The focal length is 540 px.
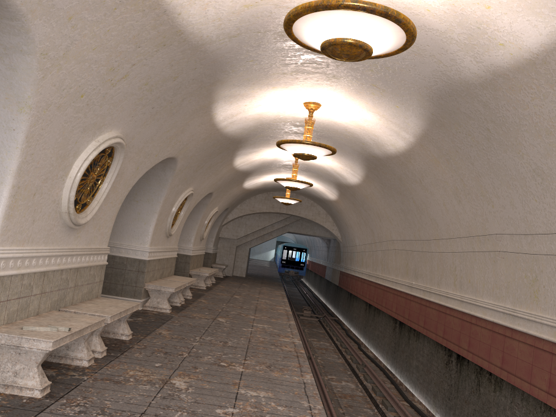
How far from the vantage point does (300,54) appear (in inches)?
265

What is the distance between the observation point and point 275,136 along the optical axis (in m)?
11.7

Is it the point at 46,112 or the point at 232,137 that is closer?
the point at 46,112

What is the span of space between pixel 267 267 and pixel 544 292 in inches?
1369

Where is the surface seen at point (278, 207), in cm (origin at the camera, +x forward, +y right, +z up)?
(2330, 0, 3)

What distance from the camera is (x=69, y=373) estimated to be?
18.1ft

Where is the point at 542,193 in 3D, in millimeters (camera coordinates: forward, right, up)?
(5980, 2900, 161)

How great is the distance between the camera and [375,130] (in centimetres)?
930

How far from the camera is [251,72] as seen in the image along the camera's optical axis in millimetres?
7189

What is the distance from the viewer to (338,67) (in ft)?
23.2

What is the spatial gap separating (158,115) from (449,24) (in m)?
3.73

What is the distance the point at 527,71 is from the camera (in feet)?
16.2

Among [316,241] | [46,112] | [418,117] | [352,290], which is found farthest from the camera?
[316,241]

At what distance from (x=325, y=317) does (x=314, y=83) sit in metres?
15.1

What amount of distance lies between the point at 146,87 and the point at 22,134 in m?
1.78

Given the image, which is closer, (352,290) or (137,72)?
(137,72)

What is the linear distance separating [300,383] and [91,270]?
10.4 feet

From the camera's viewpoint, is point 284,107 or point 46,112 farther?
point 284,107

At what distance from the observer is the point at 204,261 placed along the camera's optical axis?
73.9ft

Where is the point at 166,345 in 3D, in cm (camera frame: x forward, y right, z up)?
(753, -155, -192)

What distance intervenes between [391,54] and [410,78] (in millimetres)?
2399

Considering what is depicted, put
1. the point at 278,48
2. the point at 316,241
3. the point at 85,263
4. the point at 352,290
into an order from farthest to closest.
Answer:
the point at 316,241 > the point at 352,290 > the point at 85,263 > the point at 278,48

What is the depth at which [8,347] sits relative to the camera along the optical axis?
466 cm
